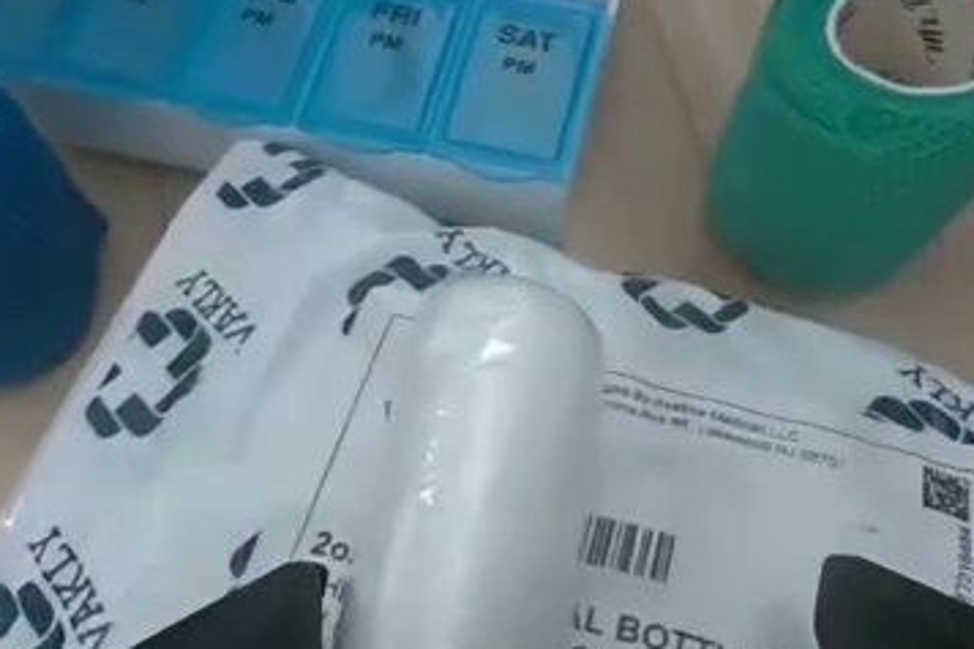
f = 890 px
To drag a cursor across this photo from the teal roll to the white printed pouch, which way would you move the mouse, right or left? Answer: left
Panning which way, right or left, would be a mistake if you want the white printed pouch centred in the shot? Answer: left
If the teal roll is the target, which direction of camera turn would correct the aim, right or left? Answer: right
